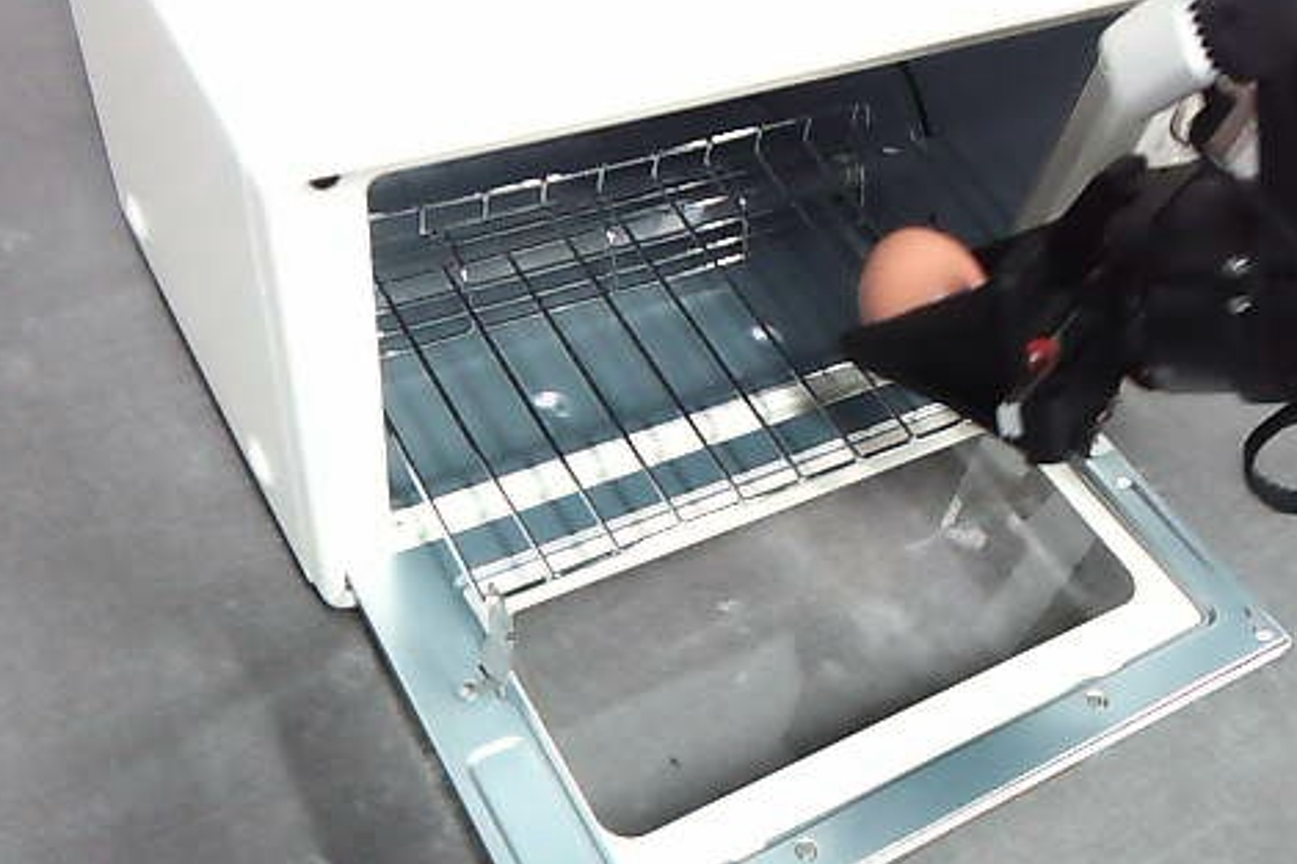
The span of the egg from edge to edge is 1.6 inches.
Depth-wise, of the egg and the rack, the nearer is the egg.
